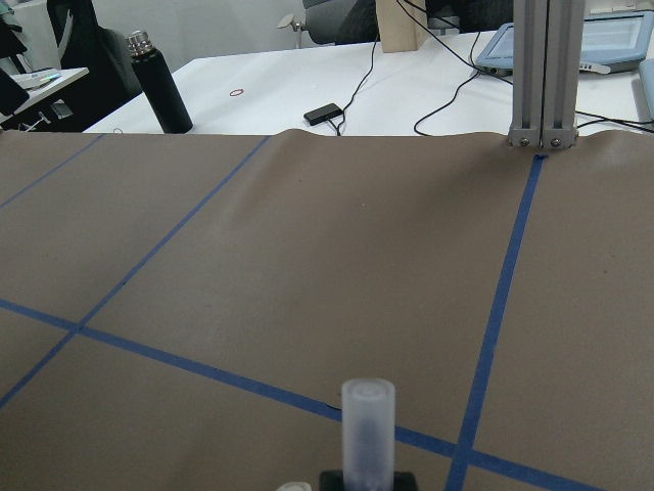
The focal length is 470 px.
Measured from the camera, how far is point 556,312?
14.55 inches

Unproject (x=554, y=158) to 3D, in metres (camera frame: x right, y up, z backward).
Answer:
(0.249, 0.094, -0.517)

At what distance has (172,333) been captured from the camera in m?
0.456

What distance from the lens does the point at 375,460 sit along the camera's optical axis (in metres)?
0.144

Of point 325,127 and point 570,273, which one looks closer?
point 570,273

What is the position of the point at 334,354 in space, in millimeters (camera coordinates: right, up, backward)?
(6, -91, -390)

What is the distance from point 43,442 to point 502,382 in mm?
372

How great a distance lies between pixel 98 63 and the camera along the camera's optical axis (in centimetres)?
212.0

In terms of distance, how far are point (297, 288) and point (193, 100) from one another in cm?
99.0

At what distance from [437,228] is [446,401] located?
19.3cm

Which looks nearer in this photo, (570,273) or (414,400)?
(414,400)

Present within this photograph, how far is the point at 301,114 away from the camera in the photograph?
1040 mm

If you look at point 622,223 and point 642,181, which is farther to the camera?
point 642,181

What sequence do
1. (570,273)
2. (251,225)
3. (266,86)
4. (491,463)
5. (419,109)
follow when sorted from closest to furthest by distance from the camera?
1. (491,463)
2. (570,273)
3. (251,225)
4. (419,109)
5. (266,86)

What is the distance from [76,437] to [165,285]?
17.4cm

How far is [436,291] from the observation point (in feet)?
1.363

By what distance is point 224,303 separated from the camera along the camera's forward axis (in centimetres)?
47.1

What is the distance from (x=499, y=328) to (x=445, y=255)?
3.85 inches

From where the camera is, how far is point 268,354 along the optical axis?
40.7cm

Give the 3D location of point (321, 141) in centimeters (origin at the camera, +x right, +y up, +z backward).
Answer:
(-0.8, 14.8, -68.5)

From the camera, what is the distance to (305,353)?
1.306ft

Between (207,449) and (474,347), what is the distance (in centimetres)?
21.6

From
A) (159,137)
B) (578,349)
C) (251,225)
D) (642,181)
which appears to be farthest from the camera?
(159,137)
